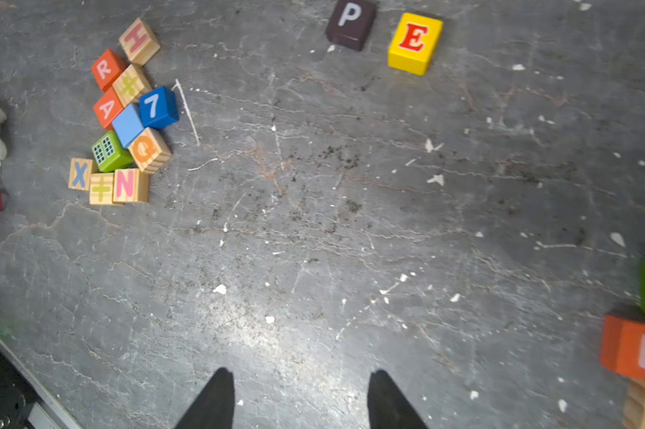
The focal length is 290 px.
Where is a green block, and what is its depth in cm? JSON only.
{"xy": [113, 158], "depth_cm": 28.3}
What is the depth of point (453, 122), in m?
0.22
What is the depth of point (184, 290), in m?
0.27
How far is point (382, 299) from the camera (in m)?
0.22
